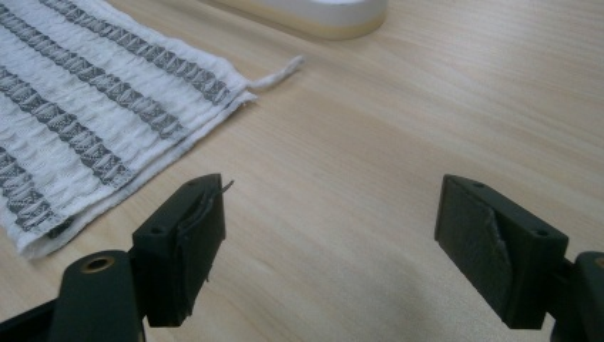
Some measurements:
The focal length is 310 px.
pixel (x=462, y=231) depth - 8.5 centimetres
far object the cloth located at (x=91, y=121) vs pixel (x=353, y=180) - the cloth located at (x=91, y=121)
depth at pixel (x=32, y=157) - 17.0 centimetres
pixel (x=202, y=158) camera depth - 16.2 centimetres
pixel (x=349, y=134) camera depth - 16.3 centimetres
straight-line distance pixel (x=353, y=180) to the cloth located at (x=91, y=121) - 15.6 centimetres
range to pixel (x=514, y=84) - 17.3 centimetres
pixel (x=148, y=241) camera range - 6.3 centimetres
